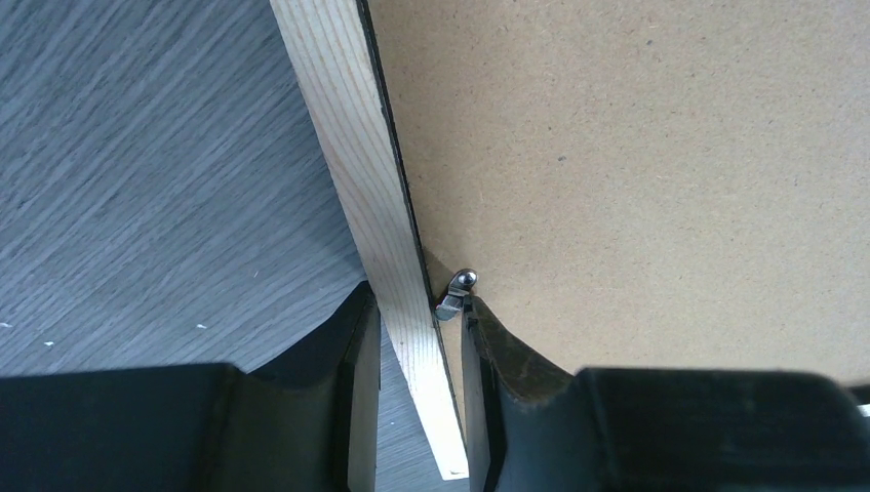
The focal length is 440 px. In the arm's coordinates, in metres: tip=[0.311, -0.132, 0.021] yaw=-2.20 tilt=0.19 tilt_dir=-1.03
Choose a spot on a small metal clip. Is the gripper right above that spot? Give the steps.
Small metal clip: at (455, 294)
Where the gripper would land: (425, 301)
Gap right in the image ≈ 0.009 m
Gap up in the image ≈ 0.004 m
Image right, in the arm's axes = (cos(yaw), sin(yaw)) = (cos(-2.20), sin(-2.20)) = (-0.589, -0.808)
Image up, in the arm's axes = (-sin(yaw), cos(yaw)) = (0.808, -0.589)
Move = gap right × image right + gap up × image up = 0.009 × (-0.589, -0.808) + 0.004 × (0.808, -0.589) = (-0.002, -0.010) m
Goal = tip + move = (0.311, -0.132) + (-0.002, -0.010) = (0.309, -0.142) m
Distance to move = √((-0.002)² + (-0.010)²) = 0.010 m
Lined up (within 0.02 m)? 0.010 < 0.02, so yes
